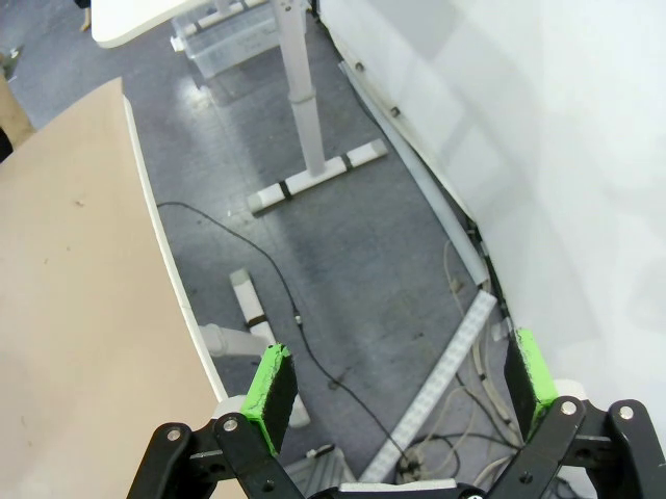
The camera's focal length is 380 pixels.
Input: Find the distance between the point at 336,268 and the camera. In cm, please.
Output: ~134.2 centimetres
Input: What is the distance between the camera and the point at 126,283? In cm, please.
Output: ~29.4 centimetres
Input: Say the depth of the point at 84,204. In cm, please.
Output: ~32.1 centimetres
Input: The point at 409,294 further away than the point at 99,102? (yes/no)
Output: yes
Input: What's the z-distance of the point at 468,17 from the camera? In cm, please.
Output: ~69.5 centimetres
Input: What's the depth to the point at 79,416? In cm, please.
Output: ~25.8 centimetres
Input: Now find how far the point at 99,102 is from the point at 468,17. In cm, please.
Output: ~76.8 centimetres
